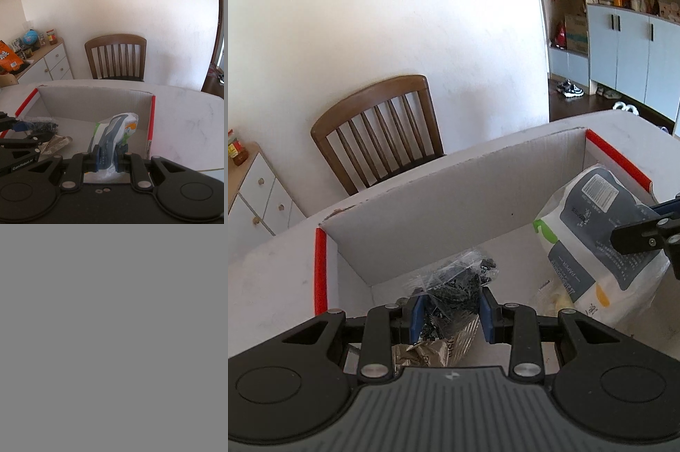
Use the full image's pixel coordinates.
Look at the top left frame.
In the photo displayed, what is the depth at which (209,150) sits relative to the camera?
0.771ft

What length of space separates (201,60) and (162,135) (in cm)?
97.7

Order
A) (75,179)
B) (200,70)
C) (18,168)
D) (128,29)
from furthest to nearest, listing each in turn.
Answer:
(200,70) > (128,29) > (18,168) > (75,179)

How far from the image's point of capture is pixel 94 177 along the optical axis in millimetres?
122

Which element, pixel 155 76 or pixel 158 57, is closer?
pixel 158 57

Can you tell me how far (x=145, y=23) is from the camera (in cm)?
74.9

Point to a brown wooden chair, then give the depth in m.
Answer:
(116, 57), 0.958 m

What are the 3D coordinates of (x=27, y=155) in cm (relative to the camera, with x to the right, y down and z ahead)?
(-9.6, 4.8, 11.7)

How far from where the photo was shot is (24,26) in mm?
764

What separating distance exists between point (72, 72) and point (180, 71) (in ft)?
3.32

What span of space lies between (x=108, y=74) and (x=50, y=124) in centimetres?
92.4

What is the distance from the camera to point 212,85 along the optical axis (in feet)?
5.32

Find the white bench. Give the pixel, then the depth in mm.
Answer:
(187,124), 295 mm

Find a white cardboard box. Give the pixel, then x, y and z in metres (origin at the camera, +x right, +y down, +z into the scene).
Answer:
(93, 101), at (-0.040, -0.021, 0.269)

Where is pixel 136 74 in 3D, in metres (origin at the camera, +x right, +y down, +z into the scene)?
(0.212, -0.315, 1.037)

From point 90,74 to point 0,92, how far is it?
823 mm

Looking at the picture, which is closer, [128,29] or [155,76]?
[128,29]

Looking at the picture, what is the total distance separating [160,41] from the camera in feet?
2.70

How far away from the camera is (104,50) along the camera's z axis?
2.997 ft

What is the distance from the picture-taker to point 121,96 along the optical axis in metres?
0.24
